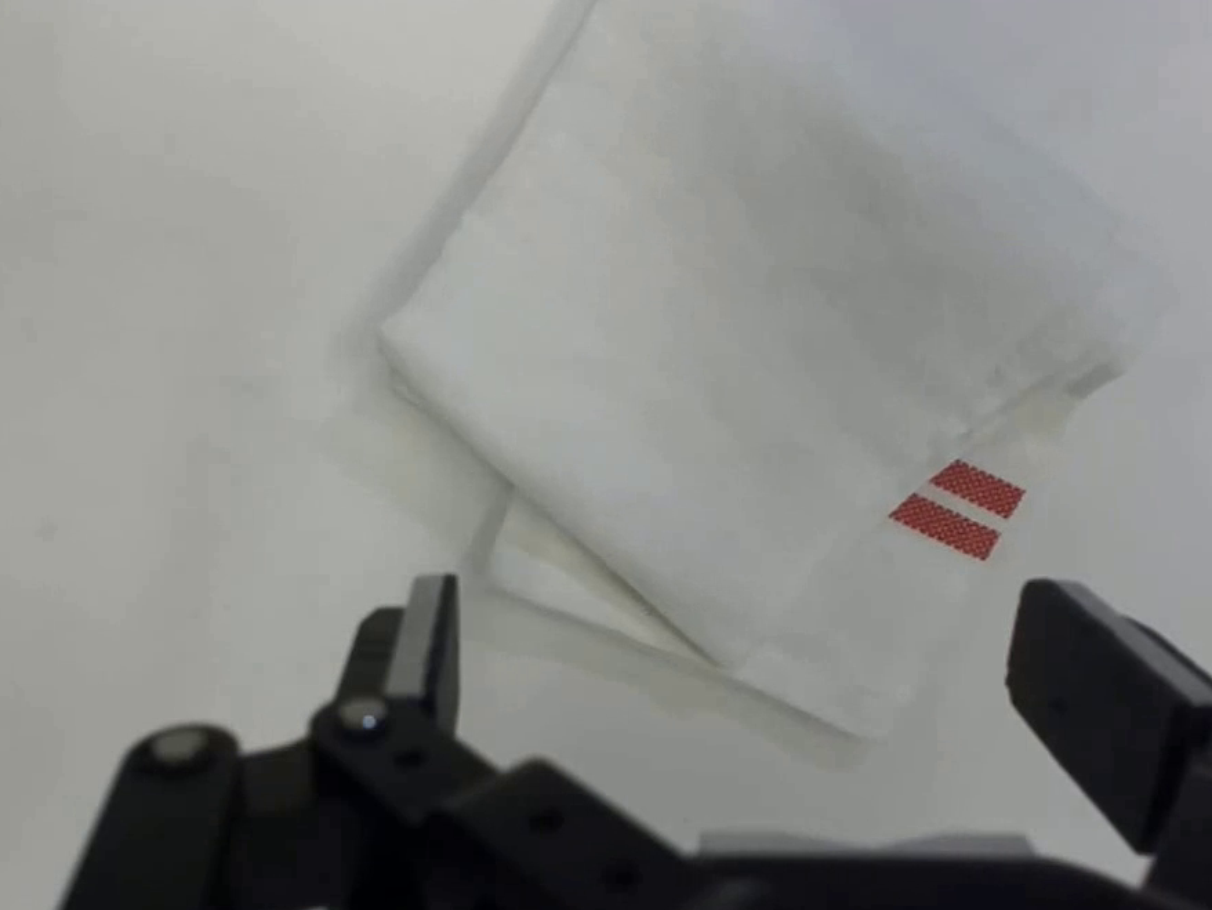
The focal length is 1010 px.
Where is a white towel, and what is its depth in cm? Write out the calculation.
Location: (769, 281)
Endpoints: (598, 557), (936, 93)
Size in the image = sqrt((936 - 598)^2 + (557 - 93)^2) = 574 px
Actual size ≈ 15.5 cm
Depth = focal length * actual size / size in the image = 1010 * 15.5 / 574 = 27.3 cm
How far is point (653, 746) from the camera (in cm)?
33.1
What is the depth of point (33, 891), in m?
0.374
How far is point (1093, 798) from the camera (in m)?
0.139
